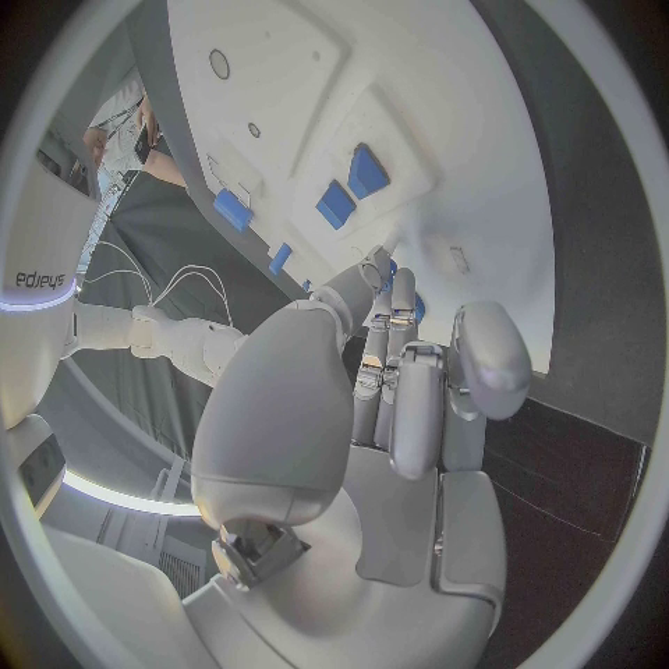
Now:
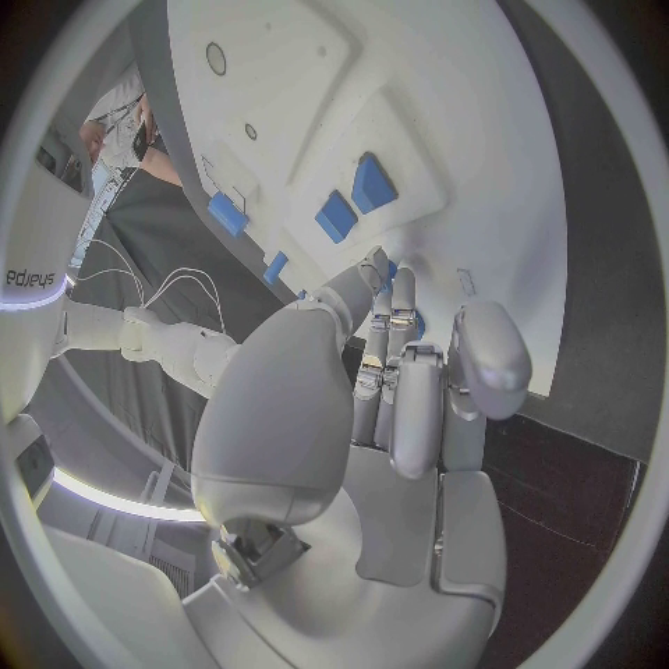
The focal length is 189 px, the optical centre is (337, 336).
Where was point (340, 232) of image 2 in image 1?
[340, 218]
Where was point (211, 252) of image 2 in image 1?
[216, 250]
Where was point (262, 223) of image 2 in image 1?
[266, 217]
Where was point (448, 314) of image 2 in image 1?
[446, 295]
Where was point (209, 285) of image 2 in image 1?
[216, 280]
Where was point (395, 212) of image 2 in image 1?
[389, 197]
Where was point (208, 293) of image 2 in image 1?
[215, 289]
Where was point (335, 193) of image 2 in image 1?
[333, 182]
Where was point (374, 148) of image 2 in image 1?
[366, 139]
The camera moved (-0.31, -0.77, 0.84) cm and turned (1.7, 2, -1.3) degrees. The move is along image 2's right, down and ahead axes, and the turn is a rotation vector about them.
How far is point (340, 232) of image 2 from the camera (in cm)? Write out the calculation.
In image 1: (340, 218)
Lens distortion: too large to triangulate
Depth by eye ≈ 11.0 cm
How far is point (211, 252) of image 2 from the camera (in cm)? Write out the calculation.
In image 1: (216, 250)
Lens distortion: too large to triangulate
Depth by eye ≈ 100.7 cm
